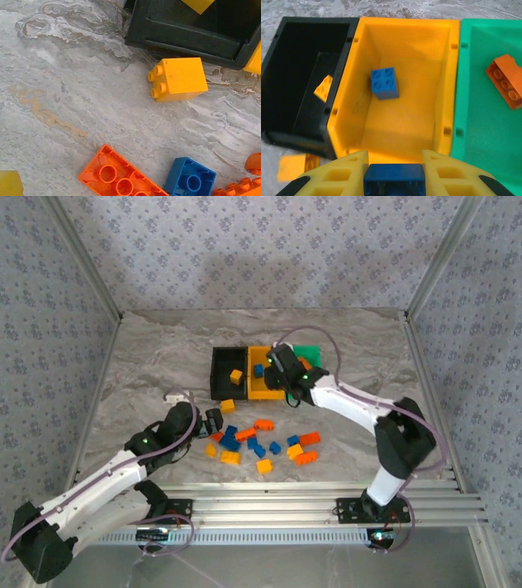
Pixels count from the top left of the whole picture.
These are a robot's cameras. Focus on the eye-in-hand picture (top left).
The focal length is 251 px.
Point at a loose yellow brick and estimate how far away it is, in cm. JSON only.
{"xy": [177, 78], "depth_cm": 21.4}
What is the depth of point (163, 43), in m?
0.217
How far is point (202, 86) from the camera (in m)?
0.219
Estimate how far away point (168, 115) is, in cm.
23.6
